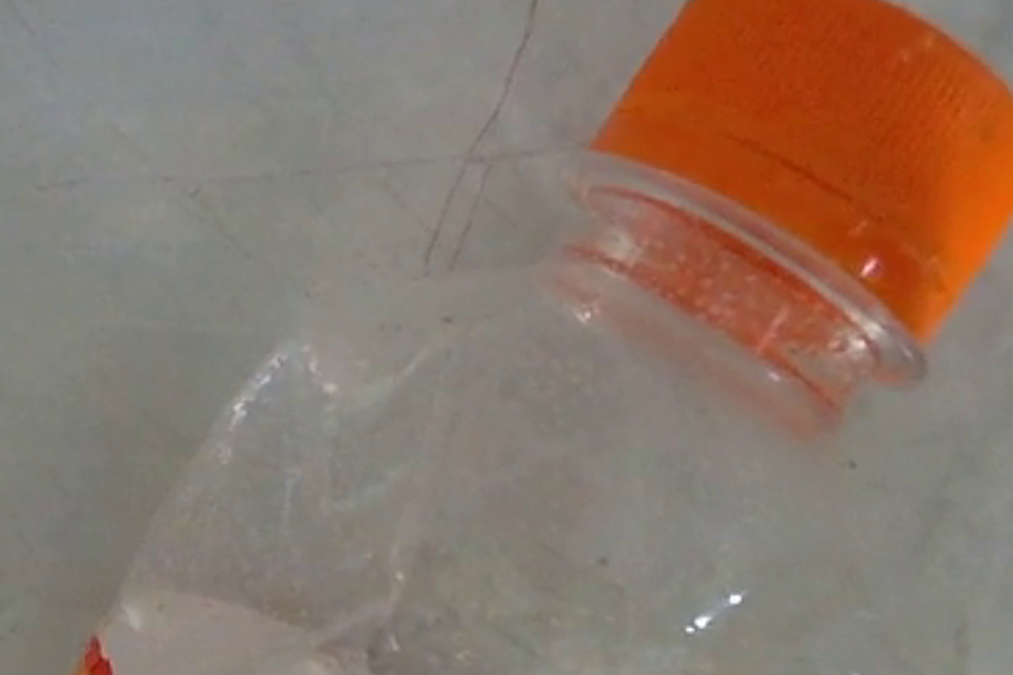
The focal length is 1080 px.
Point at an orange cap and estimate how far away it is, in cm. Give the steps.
Location: (792, 91)
Edges: (668, 31), (1002, 227)
Span in pixels = √((1002 − 668)² + (227 − 31)²) = 387 px
Actual span ≈ 2.8 cm
Depth = focal length × actual span / span in pixels = 1080 × 2.8 / 387 = 7.8 cm
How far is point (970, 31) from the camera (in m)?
0.097
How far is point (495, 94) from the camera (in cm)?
10.5
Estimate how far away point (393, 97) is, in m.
0.107
